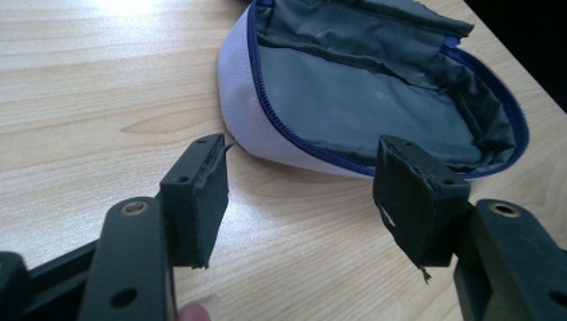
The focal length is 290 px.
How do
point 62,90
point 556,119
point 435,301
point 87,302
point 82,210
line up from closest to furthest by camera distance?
point 87,302 < point 82,210 < point 62,90 < point 435,301 < point 556,119

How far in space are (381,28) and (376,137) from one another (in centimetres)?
9.5

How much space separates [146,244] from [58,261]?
0.022m

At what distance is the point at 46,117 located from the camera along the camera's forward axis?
0.447 feet

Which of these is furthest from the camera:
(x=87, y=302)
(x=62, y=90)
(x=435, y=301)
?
(x=435, y=301)

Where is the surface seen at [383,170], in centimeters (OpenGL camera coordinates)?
(3.5, -0.4, -10.0)

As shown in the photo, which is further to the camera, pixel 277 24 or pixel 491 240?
pixel 277 24

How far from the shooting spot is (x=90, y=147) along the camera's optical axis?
13.7 cm

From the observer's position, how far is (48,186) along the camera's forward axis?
12.3 cm

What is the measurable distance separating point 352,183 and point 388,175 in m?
0.089

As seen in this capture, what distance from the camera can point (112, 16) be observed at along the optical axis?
0.582 ft

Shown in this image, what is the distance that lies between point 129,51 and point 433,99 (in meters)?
0.235

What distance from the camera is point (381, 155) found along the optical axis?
0.329ft

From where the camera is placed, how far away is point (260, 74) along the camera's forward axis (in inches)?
5.41

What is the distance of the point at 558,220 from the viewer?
24.9cm

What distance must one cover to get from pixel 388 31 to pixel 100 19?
0.669 ft

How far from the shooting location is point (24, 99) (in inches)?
5.37

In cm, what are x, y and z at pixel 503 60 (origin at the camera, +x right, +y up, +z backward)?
(28.2, 12.6, -36.5)

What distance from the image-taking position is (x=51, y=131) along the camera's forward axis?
13.4 centimetres

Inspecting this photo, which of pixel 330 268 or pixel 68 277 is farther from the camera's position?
pixel 330 268

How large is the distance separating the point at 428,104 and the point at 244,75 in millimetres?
172

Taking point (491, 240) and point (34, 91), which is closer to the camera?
point (491, 240)

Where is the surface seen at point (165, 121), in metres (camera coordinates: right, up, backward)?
(-0.064, 0.021, -0.158)
